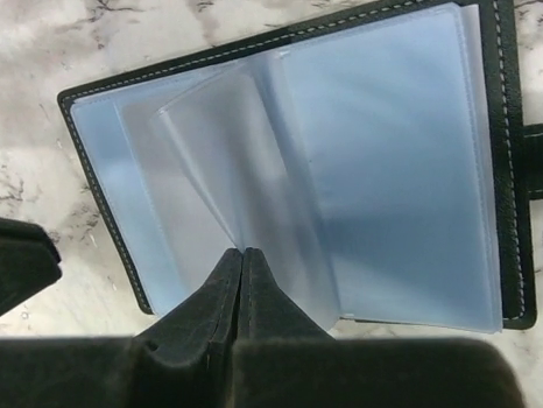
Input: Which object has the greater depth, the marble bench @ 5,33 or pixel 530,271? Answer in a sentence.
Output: When the marble bench @ 5,33 and pixel 530,271 are compared by camera distance, the farther is the marble bench @ 5,33.
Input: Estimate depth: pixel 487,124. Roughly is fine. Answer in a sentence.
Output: The camera is separated from pixel 487,124 by 12 centimetres.
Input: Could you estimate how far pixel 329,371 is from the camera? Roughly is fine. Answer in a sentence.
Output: Seen from the camera, pixel 329,371 lies at a depth of 3 centimetres.
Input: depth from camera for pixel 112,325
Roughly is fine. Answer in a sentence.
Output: Pixel 112,325 is at a depth of 23 centimetres.
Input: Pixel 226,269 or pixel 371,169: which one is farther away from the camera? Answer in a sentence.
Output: Between pixel 226,269 and pixel 371,169, the more distant from the lens is pixel 371,169.
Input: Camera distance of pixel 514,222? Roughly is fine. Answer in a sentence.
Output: From where the picture was taken, pixel 514,222 is about 13 centimetres away.
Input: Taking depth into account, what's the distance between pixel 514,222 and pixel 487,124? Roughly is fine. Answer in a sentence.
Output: The distance separating pixel 514,222 and pixel 487,124 is roughly 3 centimetres.
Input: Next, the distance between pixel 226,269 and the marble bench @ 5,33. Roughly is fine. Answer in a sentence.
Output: The distance of pixel 226,269 from the marble bench @ 5,33 is about 15 centimetres.
